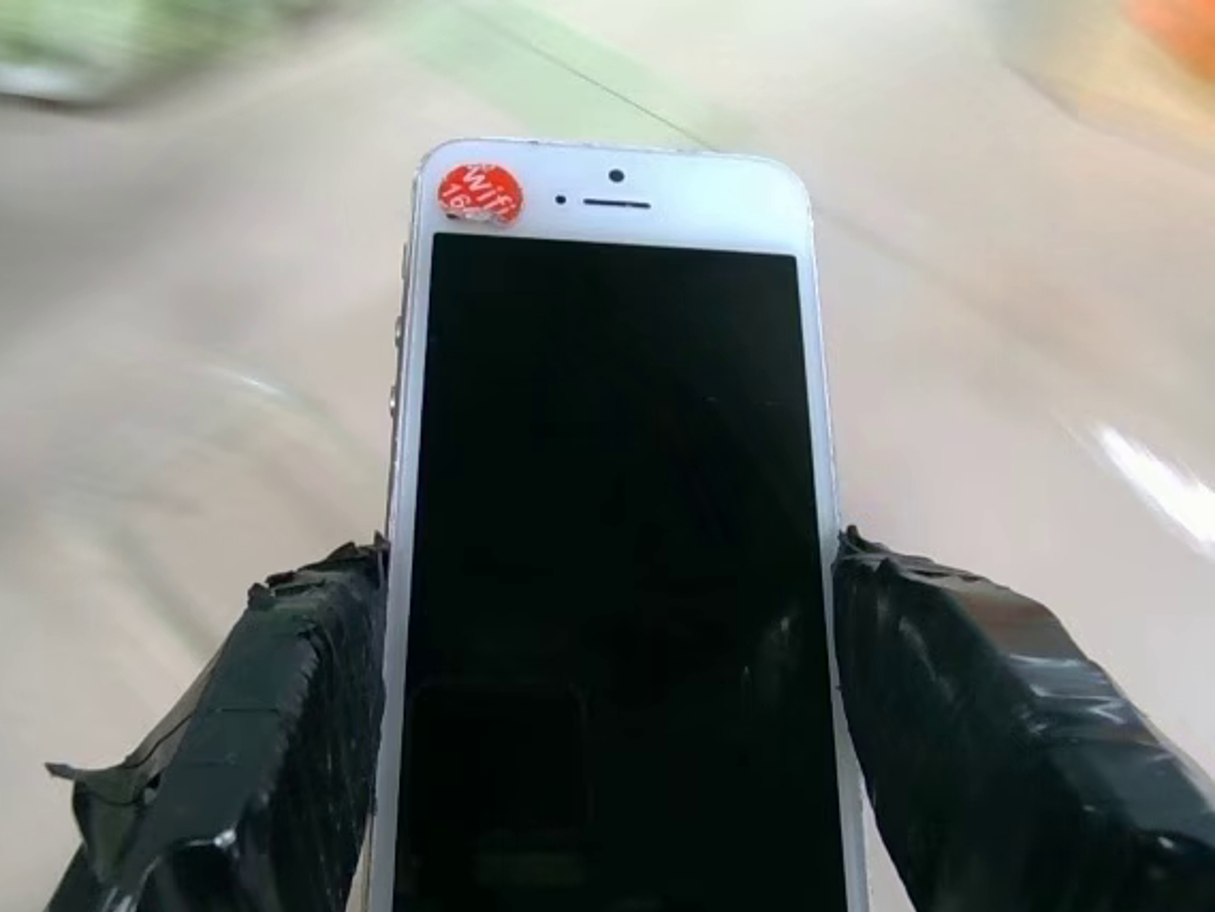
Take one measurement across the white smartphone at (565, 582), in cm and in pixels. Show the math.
True size ≈ 5.1 cm
Opposite edges: (391, 582), (829, 582)
Size in the image = 829 - 391 = 438 px
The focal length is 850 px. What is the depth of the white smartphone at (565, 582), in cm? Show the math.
Distance from the camera = focal length * true size / size in the image = 850 * 5.1 / 438 = 9.9 cm
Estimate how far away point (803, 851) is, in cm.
9.0
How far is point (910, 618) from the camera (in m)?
0.080
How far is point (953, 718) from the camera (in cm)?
7.0
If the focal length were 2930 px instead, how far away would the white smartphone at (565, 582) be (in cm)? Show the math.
Distance from the camera = focal length * true size / size in the image = 2930 * 5.1 / 438 = 34.1 cm
